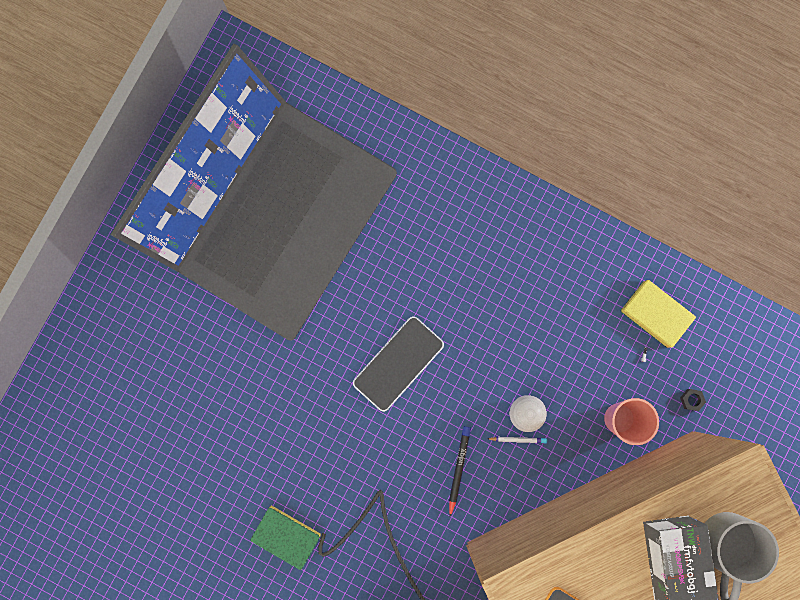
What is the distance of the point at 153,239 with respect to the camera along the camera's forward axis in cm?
148.5

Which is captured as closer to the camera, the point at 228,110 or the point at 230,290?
the point at 228,110

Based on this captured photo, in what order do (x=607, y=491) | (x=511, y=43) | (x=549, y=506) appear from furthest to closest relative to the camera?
(x=511, y=43), (x=549, y=506), (x=607, y=491)

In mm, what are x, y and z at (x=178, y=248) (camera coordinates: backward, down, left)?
(-1554, -80, 344)

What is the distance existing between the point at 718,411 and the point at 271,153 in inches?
32.25

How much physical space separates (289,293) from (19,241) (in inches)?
47.43

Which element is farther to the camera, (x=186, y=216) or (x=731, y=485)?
(x=186, y=216)

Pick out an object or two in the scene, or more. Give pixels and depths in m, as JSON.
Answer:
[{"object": "cup", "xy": [632, 421], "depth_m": 1.579}, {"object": "marker", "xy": [459, 468], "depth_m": 1.565}]

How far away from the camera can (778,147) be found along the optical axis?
2.520m

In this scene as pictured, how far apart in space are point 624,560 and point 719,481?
0.159 meters

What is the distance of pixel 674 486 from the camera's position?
1284 millimetres

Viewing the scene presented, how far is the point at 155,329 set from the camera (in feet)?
5.224

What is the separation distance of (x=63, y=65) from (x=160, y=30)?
47.45 inches

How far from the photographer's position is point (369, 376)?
1579mm

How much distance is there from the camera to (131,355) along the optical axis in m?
1.589

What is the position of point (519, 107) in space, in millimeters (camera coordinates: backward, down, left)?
(-2526, -485, -301)

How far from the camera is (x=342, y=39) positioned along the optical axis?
2.538 meters

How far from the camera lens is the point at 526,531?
56.70 inches
